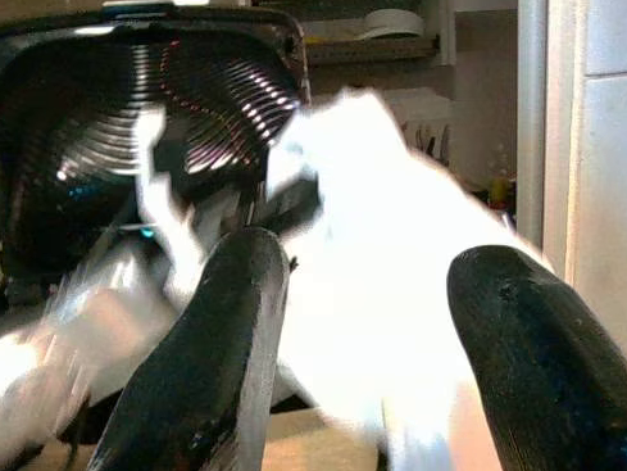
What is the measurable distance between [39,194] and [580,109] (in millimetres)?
711

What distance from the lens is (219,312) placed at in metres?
0.071

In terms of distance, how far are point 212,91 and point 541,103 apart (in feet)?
1.800

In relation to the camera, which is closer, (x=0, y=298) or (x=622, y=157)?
(x=622, y=157)

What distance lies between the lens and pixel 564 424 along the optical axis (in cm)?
6.1

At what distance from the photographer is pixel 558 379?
0.063 m

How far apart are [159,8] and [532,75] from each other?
2.099 feet

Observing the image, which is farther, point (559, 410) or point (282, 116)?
point (282, 116)

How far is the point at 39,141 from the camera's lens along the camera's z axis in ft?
2.506

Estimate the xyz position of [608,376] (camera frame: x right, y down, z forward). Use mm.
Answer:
(36, 17, 62)

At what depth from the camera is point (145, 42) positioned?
0.801 meters

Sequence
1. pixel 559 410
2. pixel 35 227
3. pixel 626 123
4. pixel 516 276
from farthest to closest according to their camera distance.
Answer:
pixel 35 227
pixel 626 123
pixel 516 276
pixel 559 410

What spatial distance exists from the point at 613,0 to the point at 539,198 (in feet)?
0.472

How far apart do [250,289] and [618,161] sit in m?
0.340

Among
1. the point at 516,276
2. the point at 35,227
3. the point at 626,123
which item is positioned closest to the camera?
the point at 516,276

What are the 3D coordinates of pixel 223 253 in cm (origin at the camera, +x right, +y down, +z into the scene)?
(-1.5, 0.3, 8.9)

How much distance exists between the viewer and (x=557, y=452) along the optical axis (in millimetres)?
61

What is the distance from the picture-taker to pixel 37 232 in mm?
769

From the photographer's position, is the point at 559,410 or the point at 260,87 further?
the point at 260,87

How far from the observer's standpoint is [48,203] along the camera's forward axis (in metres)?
0.766

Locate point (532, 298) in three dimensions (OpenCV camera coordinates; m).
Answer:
(0.032, 0.009, 0.075)

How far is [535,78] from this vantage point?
37.2 centimetres

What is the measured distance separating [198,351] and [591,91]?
37.4 centimetres
